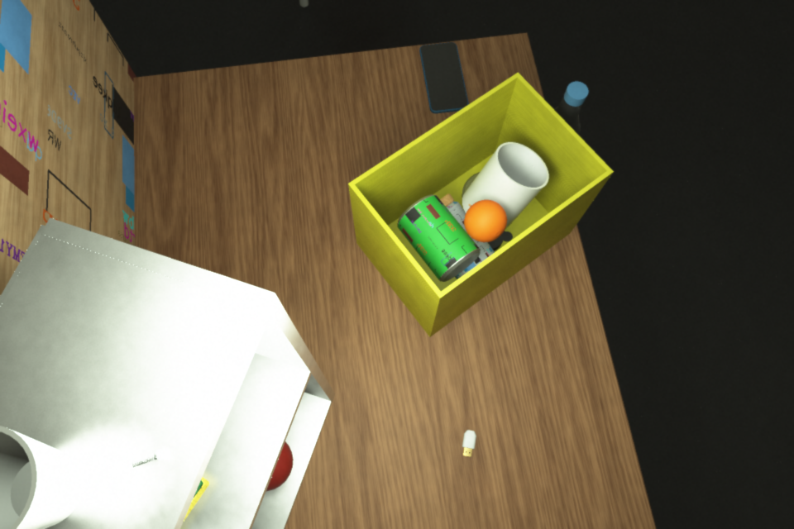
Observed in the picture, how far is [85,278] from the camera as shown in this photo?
1.545 ft

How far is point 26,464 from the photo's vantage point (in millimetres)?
423

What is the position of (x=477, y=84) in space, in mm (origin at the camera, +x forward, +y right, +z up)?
(1162, 149, 332)

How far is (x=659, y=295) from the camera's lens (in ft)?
5.540

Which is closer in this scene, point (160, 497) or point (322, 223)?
point (160, 497)

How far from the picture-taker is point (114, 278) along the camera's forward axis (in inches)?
18.56

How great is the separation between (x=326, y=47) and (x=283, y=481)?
144.9 centimetres

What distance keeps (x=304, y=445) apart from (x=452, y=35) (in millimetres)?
1462

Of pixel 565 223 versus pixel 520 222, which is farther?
pixel 520 222

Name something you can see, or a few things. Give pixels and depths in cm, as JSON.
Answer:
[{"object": "mug", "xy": [504, 188], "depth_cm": 89.2}, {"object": "can", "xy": [437, 237], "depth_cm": 88.0}]

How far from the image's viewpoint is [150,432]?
434 mm

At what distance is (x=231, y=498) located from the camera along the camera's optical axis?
664 mm

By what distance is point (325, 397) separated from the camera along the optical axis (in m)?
0.920

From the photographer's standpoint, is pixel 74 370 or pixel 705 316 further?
pixel 705 316

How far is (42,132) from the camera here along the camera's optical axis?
0.782 metres

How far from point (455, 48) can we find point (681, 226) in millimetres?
943

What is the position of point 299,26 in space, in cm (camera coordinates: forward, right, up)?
(197.4, -30.4, 74.7)

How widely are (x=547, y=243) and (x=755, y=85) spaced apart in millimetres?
1355
